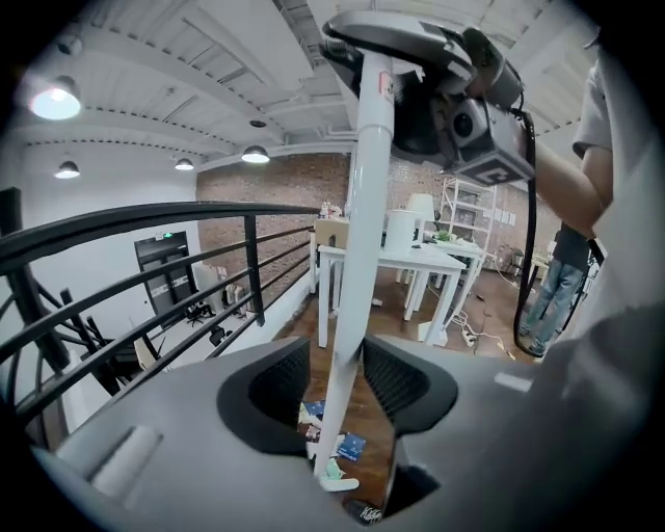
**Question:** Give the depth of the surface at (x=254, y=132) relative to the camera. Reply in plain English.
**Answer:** The camera is separated from the surface at (x=254, y=132) by 307.1 centimetres.

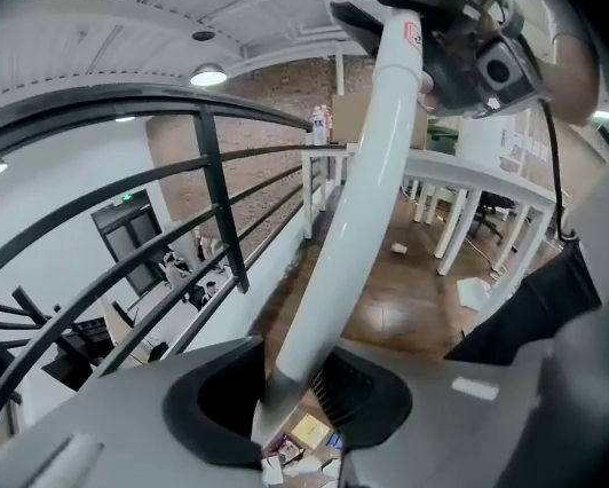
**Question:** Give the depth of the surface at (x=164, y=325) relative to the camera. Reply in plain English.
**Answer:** The camera is separated from the surface at (x=164, y=325) by 290.2 centimetres.

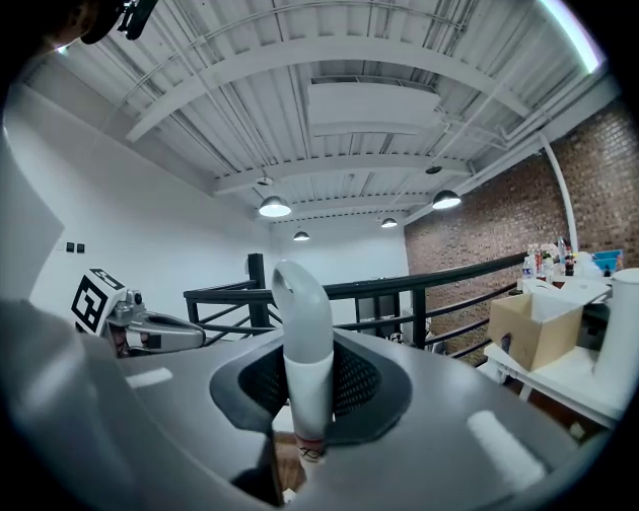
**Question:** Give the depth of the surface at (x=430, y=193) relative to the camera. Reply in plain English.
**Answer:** The camera is separated from the surface at (x=430, y=193) by 410.6 centimetres.

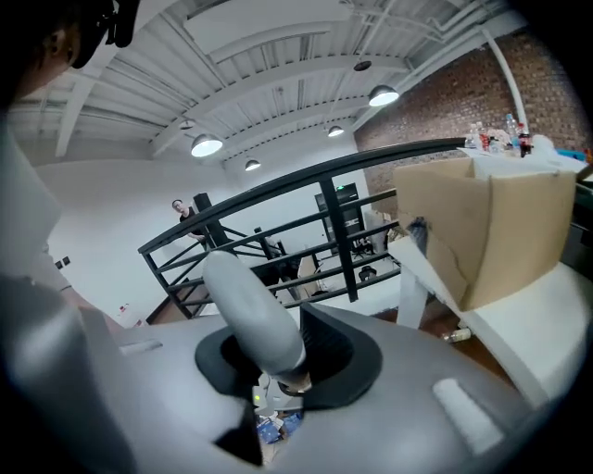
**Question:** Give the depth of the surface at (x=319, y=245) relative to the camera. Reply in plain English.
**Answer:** The camera is separated from the surface at (x=319, y=245) by 74.9 centimetres.

